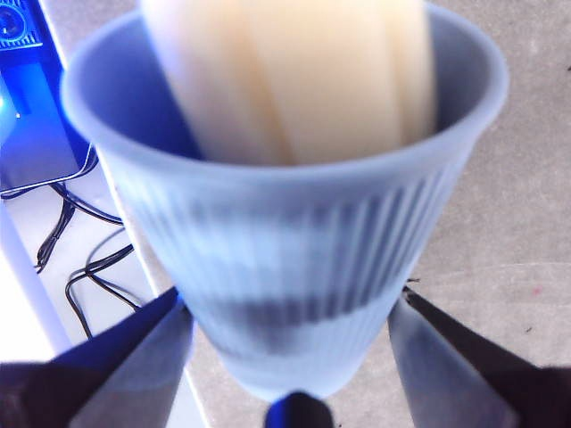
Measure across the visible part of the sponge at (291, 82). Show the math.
Real size ≈ 6.6 cm
Edges: (168, 82), (434, 82)
Size in the image = 434 − 168 = 266 px
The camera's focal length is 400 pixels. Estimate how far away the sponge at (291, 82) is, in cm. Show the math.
Distance = focal length × real size ÷ size in the image = 400 × 6.6 ÷ 266 = 9.9 cm
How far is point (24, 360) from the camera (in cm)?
20.2
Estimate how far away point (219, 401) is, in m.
0.245
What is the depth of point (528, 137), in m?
0.238
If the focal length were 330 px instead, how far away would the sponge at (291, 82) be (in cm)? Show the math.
Distance = focal length × real size ÷ size in the image = 330 × 6.6 ÷ 266 = 8.2 cm
